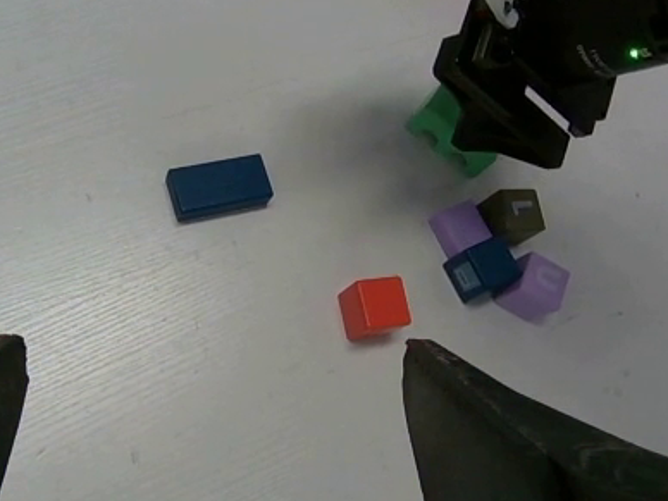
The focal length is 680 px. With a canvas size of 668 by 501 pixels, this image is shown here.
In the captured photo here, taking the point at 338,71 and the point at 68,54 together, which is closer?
the point at 68,54

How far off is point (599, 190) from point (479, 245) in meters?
0.143

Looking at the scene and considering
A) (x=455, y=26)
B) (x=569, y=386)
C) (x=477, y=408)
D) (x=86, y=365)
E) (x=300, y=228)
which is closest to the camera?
(x=477, y=408)

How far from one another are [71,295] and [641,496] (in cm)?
34.3

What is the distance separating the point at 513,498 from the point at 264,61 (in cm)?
40.7

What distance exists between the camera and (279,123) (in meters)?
0.448

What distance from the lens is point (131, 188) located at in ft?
1.300

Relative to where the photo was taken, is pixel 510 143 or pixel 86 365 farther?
pixel 510 143

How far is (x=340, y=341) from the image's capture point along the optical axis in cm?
41.3

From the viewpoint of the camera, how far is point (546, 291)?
44.3cm

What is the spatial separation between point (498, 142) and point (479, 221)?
2.63 inches

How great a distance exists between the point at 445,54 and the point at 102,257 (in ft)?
0.700

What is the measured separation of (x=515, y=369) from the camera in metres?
0.451

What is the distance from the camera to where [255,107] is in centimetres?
44.6

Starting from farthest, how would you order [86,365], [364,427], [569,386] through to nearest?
[569,386] > [364,427] > [86,365]

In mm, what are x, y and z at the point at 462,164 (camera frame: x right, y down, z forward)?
(87, -59, 490)

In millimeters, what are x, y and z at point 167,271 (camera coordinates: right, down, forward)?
(-97, 12, 387)

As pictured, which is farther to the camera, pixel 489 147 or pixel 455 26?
pixel 455 26

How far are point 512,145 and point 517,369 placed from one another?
145 millimetres

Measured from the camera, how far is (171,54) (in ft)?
1.432

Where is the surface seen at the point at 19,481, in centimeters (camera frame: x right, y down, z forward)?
(-16.0, 11.8, 32.1)

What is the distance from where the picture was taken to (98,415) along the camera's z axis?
347 mm

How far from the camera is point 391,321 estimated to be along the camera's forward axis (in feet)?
1.303
